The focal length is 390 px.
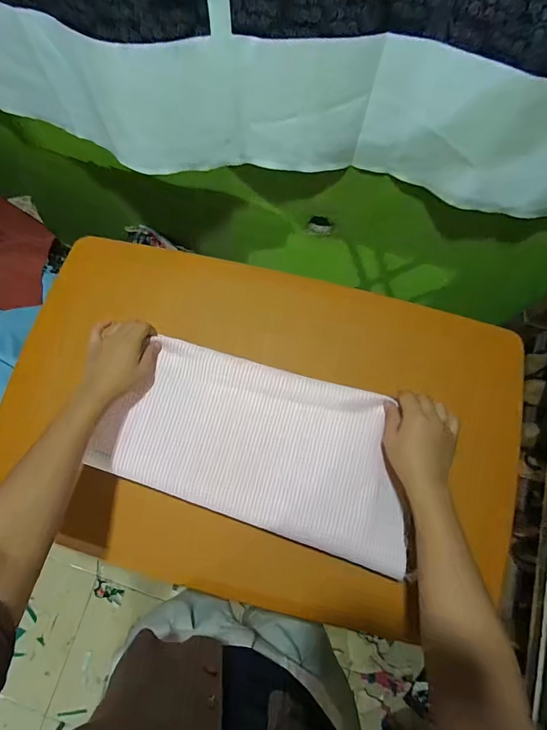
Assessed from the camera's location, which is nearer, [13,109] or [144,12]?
[144,12]

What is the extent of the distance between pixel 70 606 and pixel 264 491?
3.136 feet

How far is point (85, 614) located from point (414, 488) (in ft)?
3.70

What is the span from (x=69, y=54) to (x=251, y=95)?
0.30m

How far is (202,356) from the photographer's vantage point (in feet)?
1.78

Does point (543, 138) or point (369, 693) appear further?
point (369, 693)

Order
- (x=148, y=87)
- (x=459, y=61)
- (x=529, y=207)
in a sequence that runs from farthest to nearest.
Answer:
(x=529, y=207) > (x=148, y=87) > (x=459, y=61)

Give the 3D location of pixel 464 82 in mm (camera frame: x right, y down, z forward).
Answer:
(268, -397, 623)

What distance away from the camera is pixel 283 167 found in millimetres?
822

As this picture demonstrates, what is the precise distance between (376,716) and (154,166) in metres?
1.44

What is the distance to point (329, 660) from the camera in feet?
1.79

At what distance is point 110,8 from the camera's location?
0.54 metres

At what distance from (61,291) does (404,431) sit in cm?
57.7

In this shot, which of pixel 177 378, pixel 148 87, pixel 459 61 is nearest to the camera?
pixel 177 378

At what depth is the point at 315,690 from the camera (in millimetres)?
394

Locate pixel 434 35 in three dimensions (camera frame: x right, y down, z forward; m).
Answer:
(0.211, -0.435, 0.586)

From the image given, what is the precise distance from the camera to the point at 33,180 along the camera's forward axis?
104.7 centimetres

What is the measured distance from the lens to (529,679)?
586 millimetres

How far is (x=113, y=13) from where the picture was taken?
550 mm

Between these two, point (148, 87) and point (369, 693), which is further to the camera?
point (369, 693)

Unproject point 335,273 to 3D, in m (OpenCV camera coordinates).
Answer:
(0.157, -0.232, 1.076)

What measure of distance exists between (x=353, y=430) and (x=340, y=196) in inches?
23.55

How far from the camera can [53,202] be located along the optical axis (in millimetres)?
1100
